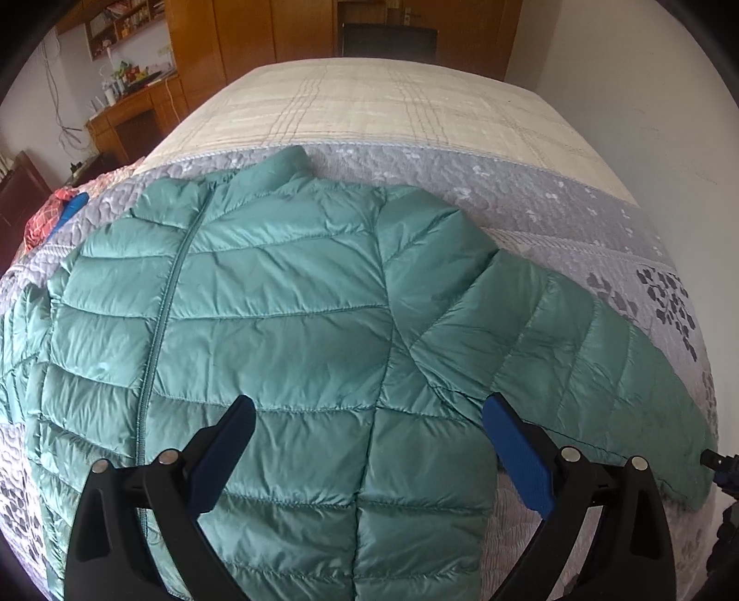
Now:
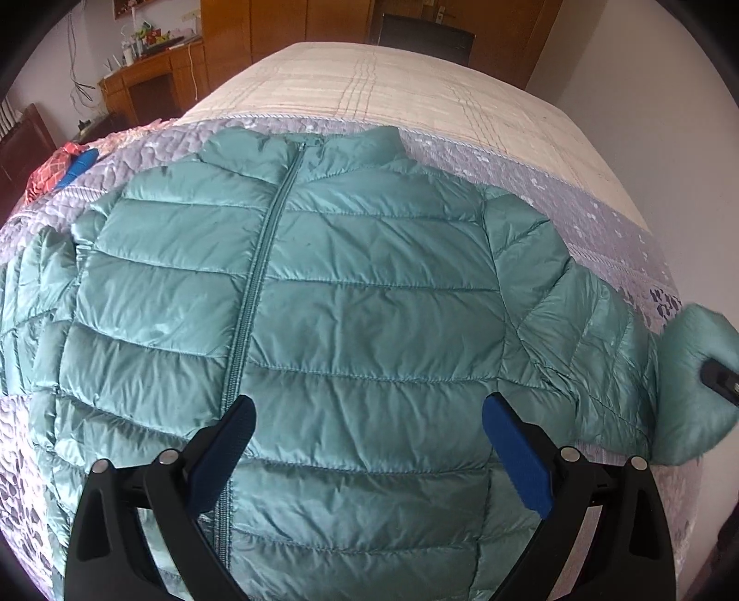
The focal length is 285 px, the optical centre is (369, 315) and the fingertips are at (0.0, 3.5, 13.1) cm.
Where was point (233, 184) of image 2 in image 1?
[152, 234]
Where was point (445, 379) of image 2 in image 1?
[309, 409]
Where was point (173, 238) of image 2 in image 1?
[111, 289]
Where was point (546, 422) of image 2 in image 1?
[441, 459]
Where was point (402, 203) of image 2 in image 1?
[282, 227]
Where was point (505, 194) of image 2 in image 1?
[412, 191]
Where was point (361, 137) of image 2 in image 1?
[260, 166]
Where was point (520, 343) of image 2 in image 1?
[414, 364]
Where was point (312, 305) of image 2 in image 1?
[196, 341]
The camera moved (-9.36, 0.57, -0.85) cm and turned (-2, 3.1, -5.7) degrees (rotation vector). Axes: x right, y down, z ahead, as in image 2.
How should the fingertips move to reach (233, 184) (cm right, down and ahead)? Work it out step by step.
Same point in image 1: (152, 234)
Lens distortion: too large to triangulate
Estimated depth ≈ 19.7 cm
Right of the camera ≈ -11.2 cm
Down from the camera ≈ -10.8 cm
From the fingertips = (right, down, depth) - fingertips = (-11.2, -10.8, 19.7) - (0.0, 3.5, 13.1) = (-11.2, -14.3, 6.6) cm
Would closing now pinch that exact spot? no
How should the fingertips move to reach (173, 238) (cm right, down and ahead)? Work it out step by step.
Same point in image 1: (111, 289)
Lens distortion: too large to triangulate
Estimated depth ≈ 17.2 cm
Right of the camera ≈ -14.8 cm
Down from the camera ≈ -5.8 cm
From the fingertips = (right, down, depth) - fingertips = (-14.8, -5.8, 17.2) - (0.0, 3.5, 13.1) = (-14.8, -9.3, 4.1) cm
Would closing now pinch that exact spot? no
